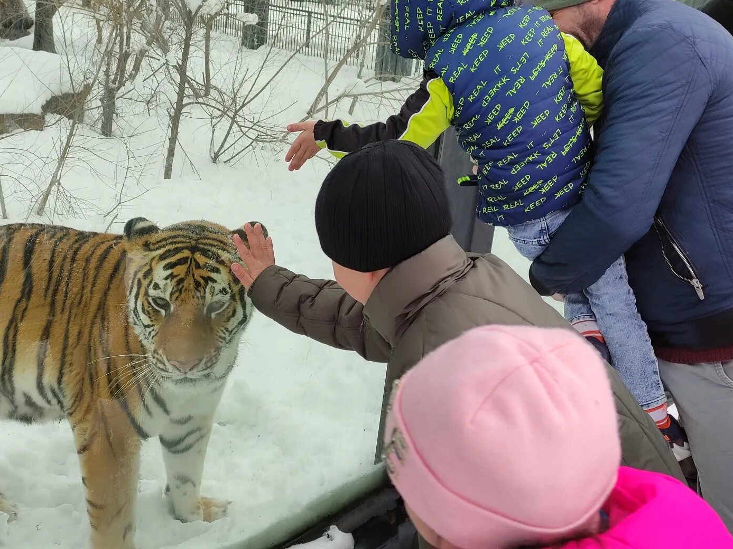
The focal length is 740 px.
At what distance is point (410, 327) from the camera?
141 cm

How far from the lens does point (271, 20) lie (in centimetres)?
198

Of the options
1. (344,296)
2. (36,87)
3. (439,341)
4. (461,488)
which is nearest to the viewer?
(461,488)

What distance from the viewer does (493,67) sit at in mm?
1730

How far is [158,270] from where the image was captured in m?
1.87

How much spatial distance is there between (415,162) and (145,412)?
101 centimetres

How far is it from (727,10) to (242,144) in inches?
65.5

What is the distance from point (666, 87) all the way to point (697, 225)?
1.18 feet

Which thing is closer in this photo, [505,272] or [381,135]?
[505,272]

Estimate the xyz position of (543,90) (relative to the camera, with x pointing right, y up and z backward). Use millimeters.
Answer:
(415, 434, -1750)

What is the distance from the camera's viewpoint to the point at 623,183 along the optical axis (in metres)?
1.71

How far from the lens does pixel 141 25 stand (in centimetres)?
174

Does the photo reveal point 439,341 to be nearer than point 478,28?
Yes

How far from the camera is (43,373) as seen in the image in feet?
5.72

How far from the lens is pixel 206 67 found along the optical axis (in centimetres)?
190

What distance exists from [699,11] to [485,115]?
24.5 inches

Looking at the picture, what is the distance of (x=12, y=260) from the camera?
5.47 feet

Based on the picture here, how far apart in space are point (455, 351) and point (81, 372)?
45.7 inches

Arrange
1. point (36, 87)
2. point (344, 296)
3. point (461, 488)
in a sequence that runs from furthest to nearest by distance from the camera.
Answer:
point (344, 296) > point (36, 87) > point (461, 488)

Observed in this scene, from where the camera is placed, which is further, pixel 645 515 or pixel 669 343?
pixel 669 343

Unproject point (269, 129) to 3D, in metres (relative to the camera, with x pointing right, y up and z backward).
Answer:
(-0.27, 0.41, -2.08)

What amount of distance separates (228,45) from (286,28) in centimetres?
18

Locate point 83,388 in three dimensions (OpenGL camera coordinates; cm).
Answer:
(-69, -28, -179)
